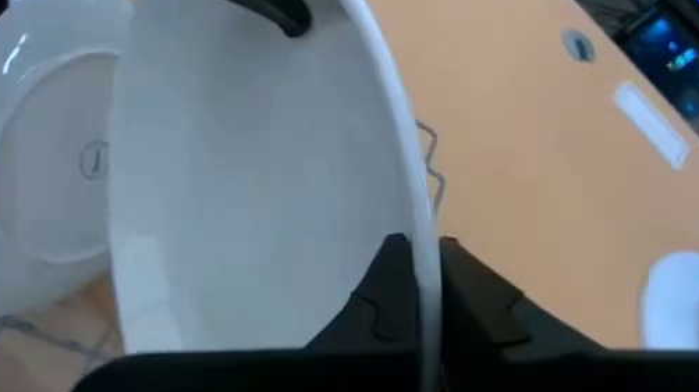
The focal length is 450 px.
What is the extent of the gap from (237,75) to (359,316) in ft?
0.419

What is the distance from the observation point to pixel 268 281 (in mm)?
167

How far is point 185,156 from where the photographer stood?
0.191 meters

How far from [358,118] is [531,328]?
0.268 feet

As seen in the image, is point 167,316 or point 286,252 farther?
point 167,316

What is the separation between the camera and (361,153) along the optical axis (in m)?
0.130

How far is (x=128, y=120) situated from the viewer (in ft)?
0.646

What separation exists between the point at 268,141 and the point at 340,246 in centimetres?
5.0

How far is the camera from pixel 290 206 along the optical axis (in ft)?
0.523

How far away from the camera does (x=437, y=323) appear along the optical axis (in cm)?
8.1

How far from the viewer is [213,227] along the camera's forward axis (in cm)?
18.5

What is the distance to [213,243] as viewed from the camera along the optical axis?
0.185 metres

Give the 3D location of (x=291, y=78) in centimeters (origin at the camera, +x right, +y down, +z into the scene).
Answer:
(-1.9, -3.9, 15.2)

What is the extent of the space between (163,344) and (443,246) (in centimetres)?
14.1

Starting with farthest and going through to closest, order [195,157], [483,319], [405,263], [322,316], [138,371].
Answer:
[195,157] → [322,316] → [405,263] → [483,319] → [138,371]

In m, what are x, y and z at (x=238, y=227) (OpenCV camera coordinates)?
(-0.042, 0.012, 0.177)

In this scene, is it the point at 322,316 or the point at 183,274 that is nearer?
the point at 322,316
